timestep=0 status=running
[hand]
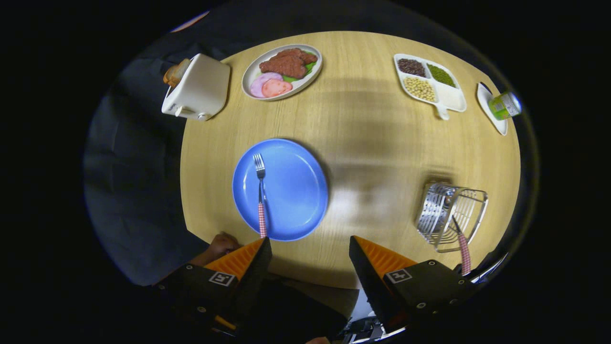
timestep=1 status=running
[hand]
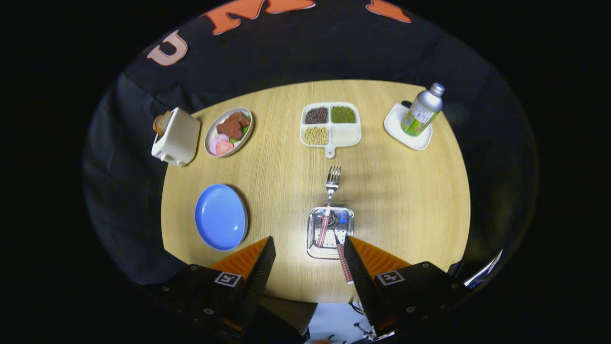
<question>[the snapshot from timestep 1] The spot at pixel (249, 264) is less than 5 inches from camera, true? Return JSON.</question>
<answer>{"result": true}</answer>
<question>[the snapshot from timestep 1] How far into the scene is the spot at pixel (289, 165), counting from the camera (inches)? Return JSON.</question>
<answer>{"result_in": 14.8}</answer>
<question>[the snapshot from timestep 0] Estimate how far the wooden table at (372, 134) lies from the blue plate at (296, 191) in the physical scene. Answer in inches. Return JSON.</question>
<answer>{"result_in": 7.0}</answer>
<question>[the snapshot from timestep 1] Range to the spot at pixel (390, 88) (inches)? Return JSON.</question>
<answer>{"result_in": 15.5}</answer>
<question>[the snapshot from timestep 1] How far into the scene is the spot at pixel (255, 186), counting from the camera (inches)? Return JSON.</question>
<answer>{"result_in": 14.8}</answer>
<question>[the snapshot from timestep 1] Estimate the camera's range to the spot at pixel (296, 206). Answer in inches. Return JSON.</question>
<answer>{"result_in": 13.4}</answer>
